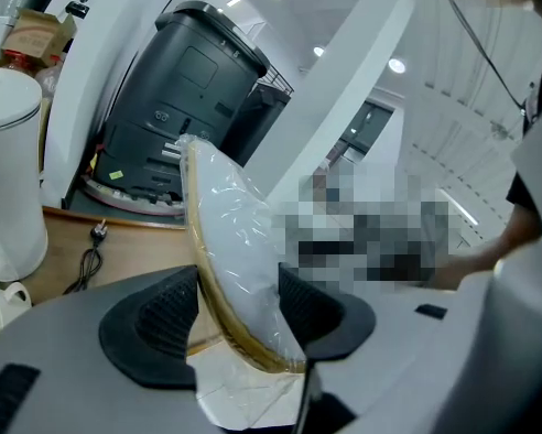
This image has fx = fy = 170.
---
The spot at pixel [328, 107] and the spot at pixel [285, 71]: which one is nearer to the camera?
spot at pixel [328, 107]
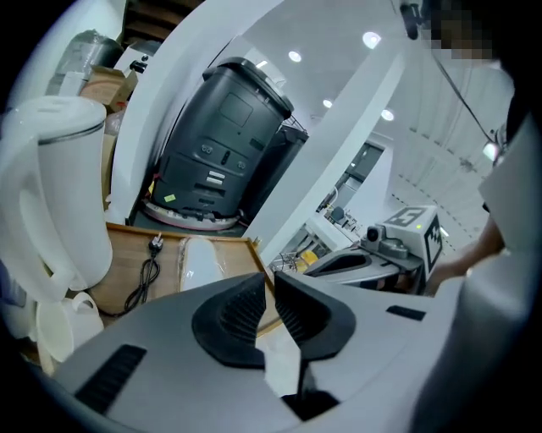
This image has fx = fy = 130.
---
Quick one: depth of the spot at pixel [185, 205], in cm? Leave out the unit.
68.6
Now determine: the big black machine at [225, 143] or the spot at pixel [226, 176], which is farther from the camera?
spot at pixel [226, 176]
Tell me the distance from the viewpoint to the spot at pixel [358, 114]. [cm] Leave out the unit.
51.5
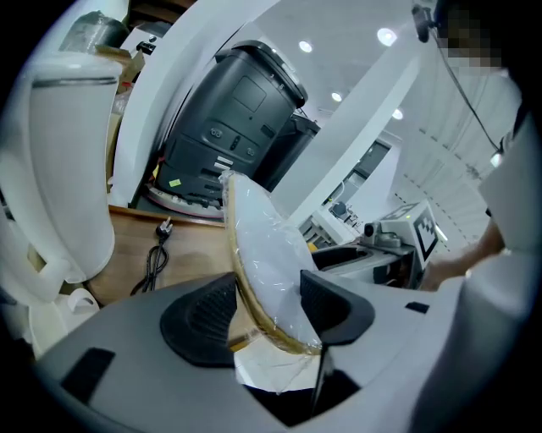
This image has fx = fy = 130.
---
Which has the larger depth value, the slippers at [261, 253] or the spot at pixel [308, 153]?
spot at pixel [308, 153]
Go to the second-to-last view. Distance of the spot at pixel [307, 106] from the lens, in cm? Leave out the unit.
476.1
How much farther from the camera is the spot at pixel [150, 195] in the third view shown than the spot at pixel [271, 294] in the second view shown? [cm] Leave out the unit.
22.8
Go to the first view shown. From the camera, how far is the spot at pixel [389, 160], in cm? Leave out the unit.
458.1
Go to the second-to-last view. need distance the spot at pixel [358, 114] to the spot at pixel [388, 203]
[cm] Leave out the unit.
537.7
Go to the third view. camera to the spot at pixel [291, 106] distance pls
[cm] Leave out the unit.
63.0
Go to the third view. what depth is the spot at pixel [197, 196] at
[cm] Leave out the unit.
71.1
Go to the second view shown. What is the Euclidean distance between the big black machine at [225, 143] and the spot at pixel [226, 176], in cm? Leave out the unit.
19.7
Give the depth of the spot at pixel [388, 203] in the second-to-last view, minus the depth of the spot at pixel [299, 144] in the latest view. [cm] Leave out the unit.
297.5
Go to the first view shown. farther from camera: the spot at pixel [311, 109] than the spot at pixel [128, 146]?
Yes
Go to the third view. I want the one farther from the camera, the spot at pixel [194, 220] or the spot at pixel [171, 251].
spot at pixel [194, 220]
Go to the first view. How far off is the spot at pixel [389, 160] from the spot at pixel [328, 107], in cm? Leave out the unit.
542.2
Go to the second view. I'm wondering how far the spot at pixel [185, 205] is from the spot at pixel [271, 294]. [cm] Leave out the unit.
68.7
